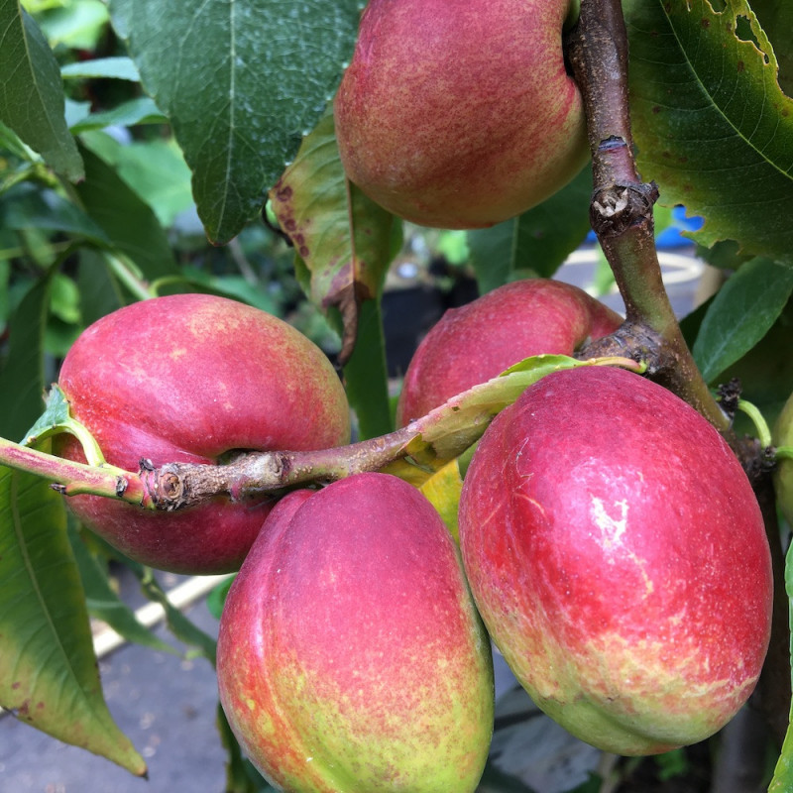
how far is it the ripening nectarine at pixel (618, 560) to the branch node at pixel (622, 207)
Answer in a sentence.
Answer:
It's about 0.068 m.
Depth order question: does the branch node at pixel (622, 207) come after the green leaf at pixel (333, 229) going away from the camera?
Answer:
no
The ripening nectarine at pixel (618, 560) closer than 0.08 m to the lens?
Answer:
no
